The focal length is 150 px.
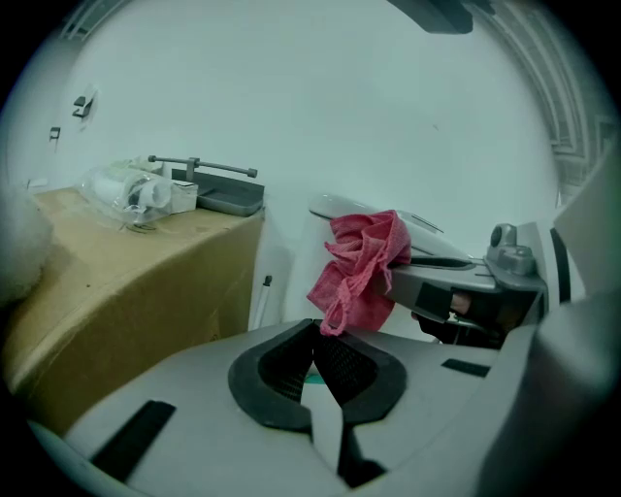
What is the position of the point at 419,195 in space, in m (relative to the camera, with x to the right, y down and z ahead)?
(0.303, -0.145, 0.340)

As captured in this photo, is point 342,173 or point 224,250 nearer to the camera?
point 224,250

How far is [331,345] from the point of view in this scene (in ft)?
0.267

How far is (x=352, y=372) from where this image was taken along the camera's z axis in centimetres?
6.4

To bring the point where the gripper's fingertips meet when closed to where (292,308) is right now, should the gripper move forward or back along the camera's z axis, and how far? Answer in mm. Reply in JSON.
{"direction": "forward", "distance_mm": 84}

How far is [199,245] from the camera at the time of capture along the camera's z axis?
0.117 metres

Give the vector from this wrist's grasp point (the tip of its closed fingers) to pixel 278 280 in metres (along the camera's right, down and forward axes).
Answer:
(-0.099, 0.040, 0.301)

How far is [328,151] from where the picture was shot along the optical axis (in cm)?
30.4

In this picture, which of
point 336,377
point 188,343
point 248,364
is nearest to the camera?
point 248,364

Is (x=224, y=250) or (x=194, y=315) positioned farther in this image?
(x=224, y=250)

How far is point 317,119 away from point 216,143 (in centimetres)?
25.2

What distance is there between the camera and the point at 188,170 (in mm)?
219

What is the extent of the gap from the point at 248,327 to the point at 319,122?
630 millimetres

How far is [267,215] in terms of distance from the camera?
0.350m

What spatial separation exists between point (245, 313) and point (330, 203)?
38.6 centimetres

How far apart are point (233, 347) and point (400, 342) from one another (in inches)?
3.45

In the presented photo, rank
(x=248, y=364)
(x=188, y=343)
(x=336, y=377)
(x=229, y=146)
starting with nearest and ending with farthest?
(x=248, y=364), (x=336, y=377), (x=188, y=343), (x=229, y=146)

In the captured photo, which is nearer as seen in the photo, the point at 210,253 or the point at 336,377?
the point at 336,377

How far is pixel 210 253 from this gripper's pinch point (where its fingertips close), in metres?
0.128

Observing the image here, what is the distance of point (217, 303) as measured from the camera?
0.635ft

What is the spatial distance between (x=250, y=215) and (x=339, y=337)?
10.09 inches

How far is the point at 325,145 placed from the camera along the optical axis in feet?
0.978

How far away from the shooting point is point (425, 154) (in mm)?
303

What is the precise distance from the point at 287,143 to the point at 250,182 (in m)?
0.126

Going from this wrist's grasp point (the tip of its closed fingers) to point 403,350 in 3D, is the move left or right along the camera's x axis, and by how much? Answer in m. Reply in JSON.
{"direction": "right", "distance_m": 0.037}

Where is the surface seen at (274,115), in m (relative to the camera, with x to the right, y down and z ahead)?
(-0.086, -0.311, 0.268)

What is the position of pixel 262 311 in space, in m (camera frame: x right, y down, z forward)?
(-0.151, 0.200, 0.427)
